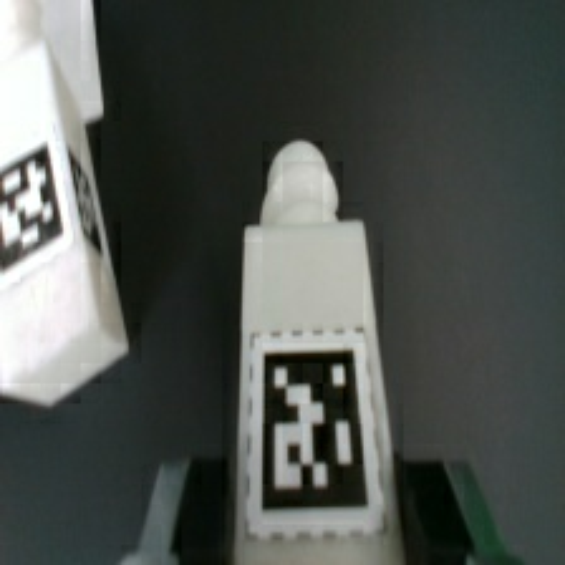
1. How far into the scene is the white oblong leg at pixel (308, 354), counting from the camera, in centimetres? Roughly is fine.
It's 8 centimetres away.
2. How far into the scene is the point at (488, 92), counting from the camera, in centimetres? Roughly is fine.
It's 18 centimetres away.
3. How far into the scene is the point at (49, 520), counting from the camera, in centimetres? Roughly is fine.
It's 14 centimetres away.
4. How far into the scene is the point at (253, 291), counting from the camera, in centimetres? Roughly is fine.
It's 9 centimetres away.
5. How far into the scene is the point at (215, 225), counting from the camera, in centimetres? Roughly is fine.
It's 16 centimetres away.
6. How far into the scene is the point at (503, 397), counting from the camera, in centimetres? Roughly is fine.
It's 16 centimetres away.
